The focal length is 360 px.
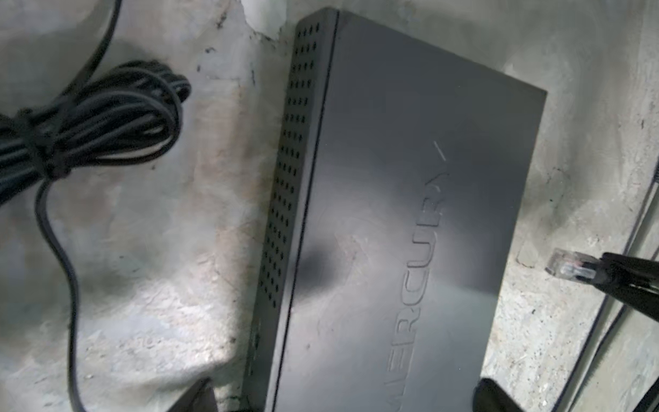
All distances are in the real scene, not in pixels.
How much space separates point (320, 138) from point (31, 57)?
0.076 meters

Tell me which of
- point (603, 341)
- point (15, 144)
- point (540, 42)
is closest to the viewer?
point (15, 144)

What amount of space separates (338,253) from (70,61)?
0.090m

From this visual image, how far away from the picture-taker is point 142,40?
103 mm

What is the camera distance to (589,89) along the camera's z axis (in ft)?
0.641

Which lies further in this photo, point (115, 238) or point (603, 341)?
point (603, 341)

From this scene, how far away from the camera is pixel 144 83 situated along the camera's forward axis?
9.2 centimetres

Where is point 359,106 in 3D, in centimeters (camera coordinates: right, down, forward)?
(0.9, -2.8, 10.8)

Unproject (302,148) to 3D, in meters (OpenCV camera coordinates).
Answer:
(-0.008, -0.016, 0.106)

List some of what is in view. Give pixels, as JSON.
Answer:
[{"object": "clear plug", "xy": [567, 264]}, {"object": "bundled black cord", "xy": [20, 157]}]

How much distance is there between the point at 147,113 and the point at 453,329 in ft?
0.437

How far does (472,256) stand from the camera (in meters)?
0.146

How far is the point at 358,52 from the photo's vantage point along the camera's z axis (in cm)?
10.4

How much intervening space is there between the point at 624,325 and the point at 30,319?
35.5 centimetres

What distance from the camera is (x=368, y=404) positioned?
0.454 feet

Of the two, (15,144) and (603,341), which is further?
(603,341)

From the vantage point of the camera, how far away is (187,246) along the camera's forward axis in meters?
0.122

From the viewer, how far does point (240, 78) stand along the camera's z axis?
0.116 m
